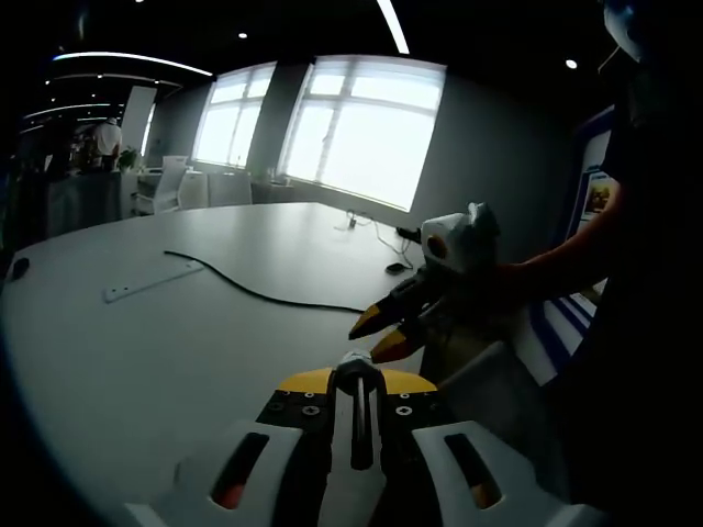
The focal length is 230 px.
1. I'd like the distance from the camera to the spot at 403,108.
About 212 centimeters.
2. I need to know if the spot at 205,267 is closer than 90 centimeters to the camera. (yes/no)
Yes.
3. i need the depth for the spot at 322,91
Estimated at 243 centimeters.
4. Tell me the distance from the viewpoint to the spot at 417,182.
Approximately 223 centimeters.
5. depth of the spot at 192,233
It's roughly 71 centimeters from the lens.
6. distance from camera to the spot at 411,146?
That's 221 centimeters.
